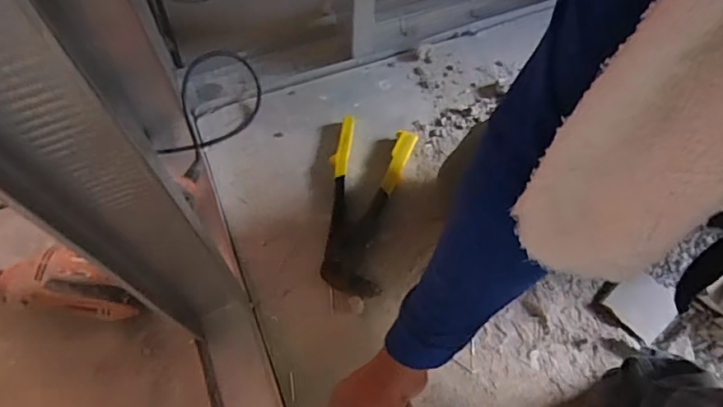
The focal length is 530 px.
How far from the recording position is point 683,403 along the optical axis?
0.351 m

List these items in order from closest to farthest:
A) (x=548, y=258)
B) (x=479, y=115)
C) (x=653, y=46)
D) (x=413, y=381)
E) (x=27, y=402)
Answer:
1. (x=653, y=46)
2. (x=548, y=258)
3. (x=413, y=381)
4. (x=27, y=402)
5. (x=479, y=115)

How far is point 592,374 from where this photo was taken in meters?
0.650

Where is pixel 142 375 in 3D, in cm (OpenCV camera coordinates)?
(-26.1, 20.5, 63.3)

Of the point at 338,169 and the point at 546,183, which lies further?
the point at 338,169

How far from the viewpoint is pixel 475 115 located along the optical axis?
790 millimetres

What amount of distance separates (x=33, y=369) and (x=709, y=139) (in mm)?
706

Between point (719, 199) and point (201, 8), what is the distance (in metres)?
0.780

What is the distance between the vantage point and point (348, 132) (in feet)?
2.469

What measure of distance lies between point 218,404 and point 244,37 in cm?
53.2

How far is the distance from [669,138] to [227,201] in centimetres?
58.0

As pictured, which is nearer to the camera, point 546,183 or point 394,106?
point 546,183

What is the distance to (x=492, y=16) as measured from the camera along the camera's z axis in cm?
88.0

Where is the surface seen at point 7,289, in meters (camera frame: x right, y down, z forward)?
(-0.409, 0.099, 0.613)

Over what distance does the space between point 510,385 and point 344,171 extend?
343 millimetres

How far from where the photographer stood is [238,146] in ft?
2.473

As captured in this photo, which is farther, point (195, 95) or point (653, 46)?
point (195, 95)

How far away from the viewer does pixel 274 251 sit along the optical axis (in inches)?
27.64

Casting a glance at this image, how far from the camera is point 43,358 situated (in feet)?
2.068

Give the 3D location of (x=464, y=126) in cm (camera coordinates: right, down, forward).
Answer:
(15.3, -11.4, 78.6)

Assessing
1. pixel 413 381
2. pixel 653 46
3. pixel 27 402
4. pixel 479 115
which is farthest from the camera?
pixel 479 115

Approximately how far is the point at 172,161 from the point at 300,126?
184 mm

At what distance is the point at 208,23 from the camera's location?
0.817 m
